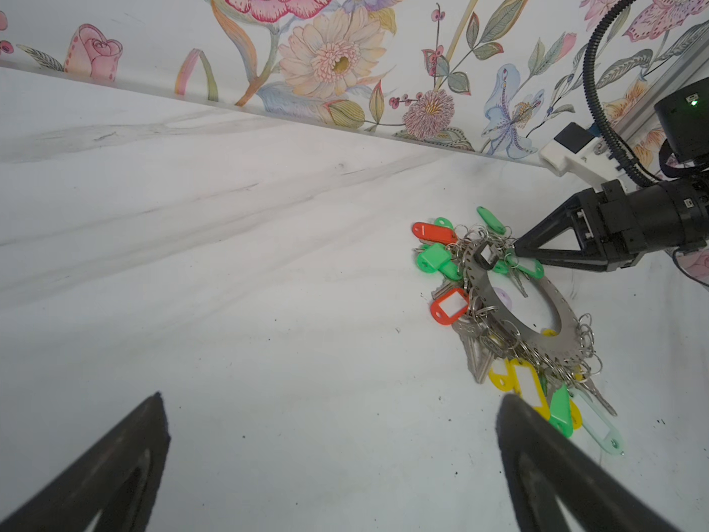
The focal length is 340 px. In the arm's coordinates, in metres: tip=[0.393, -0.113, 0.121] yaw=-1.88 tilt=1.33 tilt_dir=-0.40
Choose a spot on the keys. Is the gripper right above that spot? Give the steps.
Keys: at (477, 352)
Where the gripper would land: (250, 512)
Error right in the image ≈ 0.173 m
Error up in the image ≈ 0.107 m
Image right, in the arm's axes = (cos(yaw), sin(yaw)) = (cos(-1.88), sin(-1.88)) = (-0.304, -0.953)
Image up, in the arm's axes = (-sin(yaw), cos(yaw)) = (0.953, -0.304)
Move = error right × image right + error up × image up = 0.173 × (-0.304, -0.953) + 0.107 × (0.953, -0.304) = (0.049, -0.197) m
Target = tip + move = (0.393, -0.113) + (0.049, -0.197) = (0.442, -0.310) m
Distance to move = √(0.049² + (-0.197)²) = 0.203 m
Lined up (within 0.02 m)? 0.203 ≥ 0.02, so no
